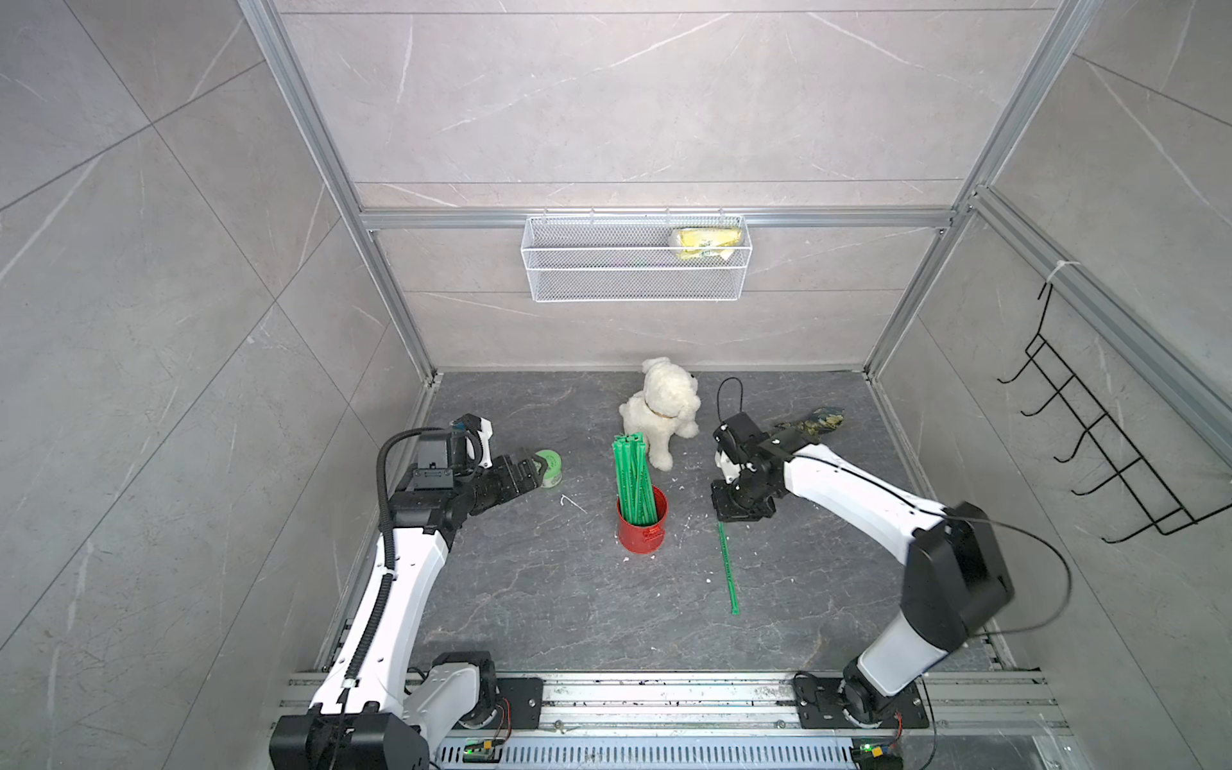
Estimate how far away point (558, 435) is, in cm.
110.2
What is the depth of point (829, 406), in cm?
115.8
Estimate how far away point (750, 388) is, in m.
1.197
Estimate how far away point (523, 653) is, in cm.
80.2
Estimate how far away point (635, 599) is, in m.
0.863
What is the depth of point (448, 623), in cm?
83.6
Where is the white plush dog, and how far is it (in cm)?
(666, 408), 94.5 cm
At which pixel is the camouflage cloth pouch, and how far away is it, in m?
(823, 420), 1.073 m
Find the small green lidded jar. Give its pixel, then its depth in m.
(553, 470), 0.991 m
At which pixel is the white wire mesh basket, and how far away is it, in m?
(699, 258), 0.909 m
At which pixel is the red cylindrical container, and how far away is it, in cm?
(641, 539), 85.3 cm
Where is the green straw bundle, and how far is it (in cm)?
(638, 502), 86.3 cm
